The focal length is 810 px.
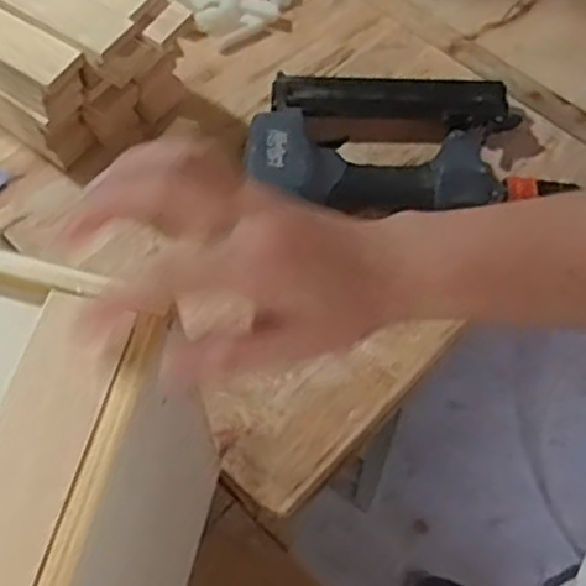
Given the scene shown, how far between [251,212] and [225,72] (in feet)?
1.533

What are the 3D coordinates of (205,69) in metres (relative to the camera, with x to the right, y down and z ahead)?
(-0.086, -0.219, 0.764)

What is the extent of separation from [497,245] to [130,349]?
0.541 feet

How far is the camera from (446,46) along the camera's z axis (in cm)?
76.0

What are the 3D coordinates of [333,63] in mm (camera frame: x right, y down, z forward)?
(39, -227, 772)

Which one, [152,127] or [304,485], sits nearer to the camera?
[304,485]

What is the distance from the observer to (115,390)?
1.094 ft

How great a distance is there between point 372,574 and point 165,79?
2.881ft

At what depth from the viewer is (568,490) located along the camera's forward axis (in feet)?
4.608

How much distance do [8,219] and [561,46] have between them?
519 millimetres

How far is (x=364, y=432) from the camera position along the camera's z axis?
61.0 cm

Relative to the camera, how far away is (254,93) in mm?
765

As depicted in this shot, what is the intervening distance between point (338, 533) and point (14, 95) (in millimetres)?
905

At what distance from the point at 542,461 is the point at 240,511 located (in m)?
0.947

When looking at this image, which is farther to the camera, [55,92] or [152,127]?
[152,127]

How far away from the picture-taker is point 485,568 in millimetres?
1322

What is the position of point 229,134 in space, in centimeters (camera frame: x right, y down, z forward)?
(-5.9, -14.7, 72.5)

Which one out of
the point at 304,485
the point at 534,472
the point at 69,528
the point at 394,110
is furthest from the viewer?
the point at 534,472

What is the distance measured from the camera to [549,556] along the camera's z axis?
134.6 centimetres

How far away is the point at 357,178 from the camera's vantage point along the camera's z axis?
2.149 ft

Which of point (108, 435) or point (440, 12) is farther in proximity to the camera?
point (440, 12)

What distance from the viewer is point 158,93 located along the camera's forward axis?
28.01 inches

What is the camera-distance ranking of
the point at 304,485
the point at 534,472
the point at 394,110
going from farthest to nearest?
the point at 534,472, the point at 394,110, the point at 304,485
